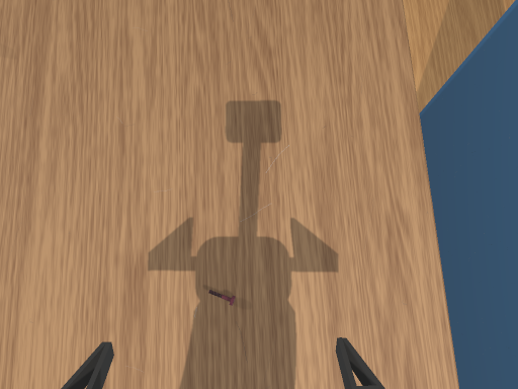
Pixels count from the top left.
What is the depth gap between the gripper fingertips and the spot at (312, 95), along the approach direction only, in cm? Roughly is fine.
33
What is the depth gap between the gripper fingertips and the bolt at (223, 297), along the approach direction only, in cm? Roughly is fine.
20
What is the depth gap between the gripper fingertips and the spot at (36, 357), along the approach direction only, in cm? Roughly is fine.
18
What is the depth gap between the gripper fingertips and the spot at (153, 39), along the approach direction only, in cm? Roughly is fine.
39
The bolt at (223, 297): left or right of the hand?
left
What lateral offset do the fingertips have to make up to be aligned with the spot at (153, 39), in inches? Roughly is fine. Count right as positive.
-4
